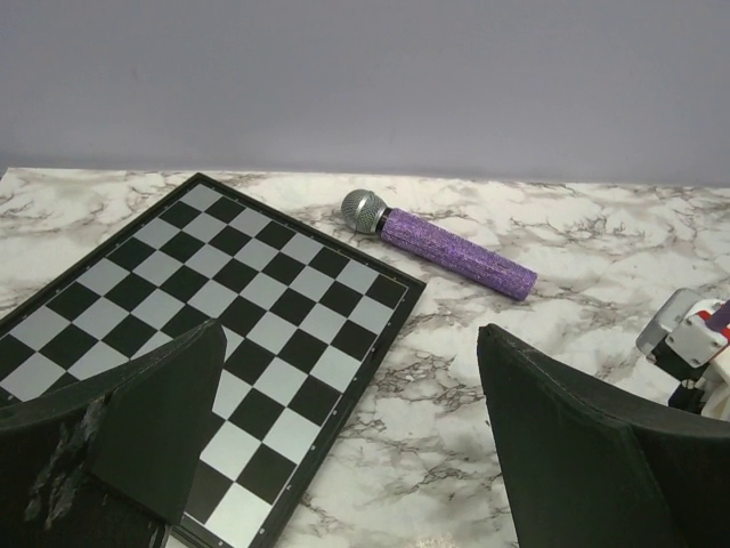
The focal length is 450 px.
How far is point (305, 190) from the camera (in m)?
0.594
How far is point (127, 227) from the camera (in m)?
0.492
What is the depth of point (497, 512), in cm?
37.6
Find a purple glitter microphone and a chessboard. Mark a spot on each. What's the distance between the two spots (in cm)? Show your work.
Purple glitter microphone: pixel (366, 214), depth ≈ 52.2 cm
Chessboard: pixel (313, 313), depth ≈ 45.1 cm
Gap across the image ≈ 12.3 cm
Depth gap = 52.2 − 45.1 = 7.1 cm
Straight-line distance = √(gap across the image² + depth gap²) = √(12.3² + 7.1²) = 14.2 cm
